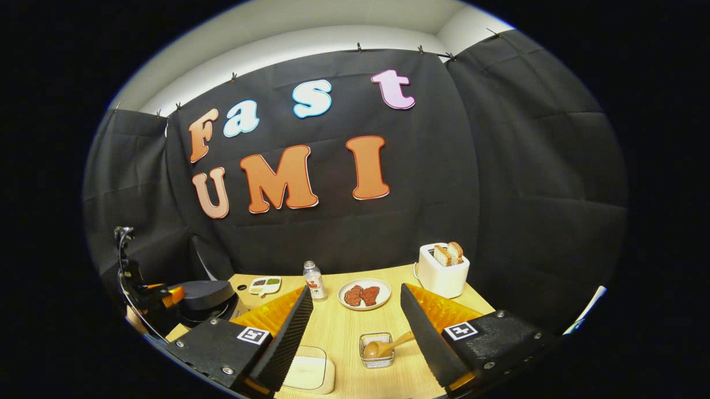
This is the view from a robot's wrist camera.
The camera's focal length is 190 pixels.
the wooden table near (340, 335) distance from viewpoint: 395 mm
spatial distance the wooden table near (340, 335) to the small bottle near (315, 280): 246 mm
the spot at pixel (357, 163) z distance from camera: 783 mm
